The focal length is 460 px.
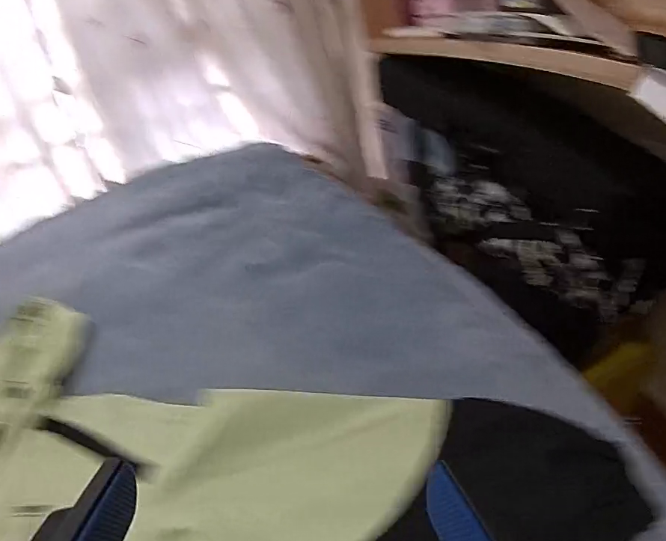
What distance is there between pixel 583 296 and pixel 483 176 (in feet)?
1.095

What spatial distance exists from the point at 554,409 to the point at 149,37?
1257 millimetres

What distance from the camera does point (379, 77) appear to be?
1069 mm

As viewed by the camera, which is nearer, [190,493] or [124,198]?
[190,493]

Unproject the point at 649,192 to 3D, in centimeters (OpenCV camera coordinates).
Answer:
(48.4, -13.7, 57.3)

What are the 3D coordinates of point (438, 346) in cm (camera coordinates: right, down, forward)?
(11.2, 7.8, 47.2)

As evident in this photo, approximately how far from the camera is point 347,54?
1175 millimetres

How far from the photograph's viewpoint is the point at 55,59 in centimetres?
101.5

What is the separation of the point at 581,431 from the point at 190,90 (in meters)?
1.241

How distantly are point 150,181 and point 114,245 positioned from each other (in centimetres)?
32.9

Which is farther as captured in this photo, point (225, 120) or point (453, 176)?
point (225, 120)

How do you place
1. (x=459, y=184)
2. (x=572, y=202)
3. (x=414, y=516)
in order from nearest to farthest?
(x=414, y=516) < (x=572, y=202) < (x=459, y=184)

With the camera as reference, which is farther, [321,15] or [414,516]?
[321,15]

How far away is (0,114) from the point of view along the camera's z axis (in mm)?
1034

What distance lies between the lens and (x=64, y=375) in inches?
20.61

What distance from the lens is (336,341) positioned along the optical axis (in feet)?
1.656

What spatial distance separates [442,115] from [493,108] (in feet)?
0.478

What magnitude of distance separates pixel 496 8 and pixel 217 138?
863 mm

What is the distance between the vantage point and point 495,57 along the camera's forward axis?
66.0 centimetres

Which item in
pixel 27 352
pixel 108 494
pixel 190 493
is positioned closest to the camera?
pixel 108 494

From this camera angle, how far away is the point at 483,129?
80.6cm

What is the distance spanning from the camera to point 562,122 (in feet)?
2.348

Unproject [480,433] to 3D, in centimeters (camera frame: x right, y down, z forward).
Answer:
(13.1, 13.6, 36.4)
